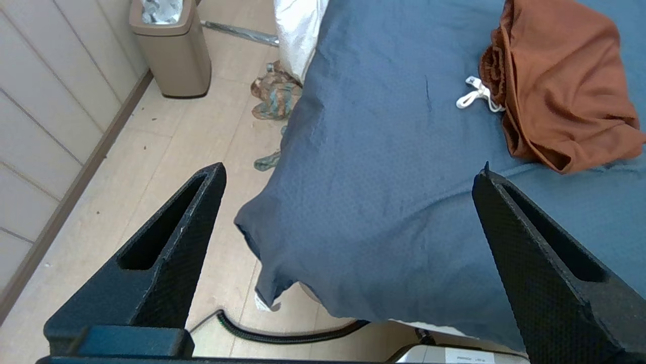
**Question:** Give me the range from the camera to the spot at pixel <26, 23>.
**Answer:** 0.571 m

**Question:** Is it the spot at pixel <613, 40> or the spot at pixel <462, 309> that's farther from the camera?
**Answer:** The spot at pixel <613, 40>

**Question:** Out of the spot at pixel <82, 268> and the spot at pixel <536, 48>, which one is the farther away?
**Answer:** The spot at pixel <82, 268>

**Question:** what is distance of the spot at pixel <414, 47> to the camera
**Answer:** 0.514 m

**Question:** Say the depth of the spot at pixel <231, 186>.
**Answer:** 1.003 m

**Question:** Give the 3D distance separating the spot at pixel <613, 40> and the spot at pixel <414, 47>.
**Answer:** 0.299 m

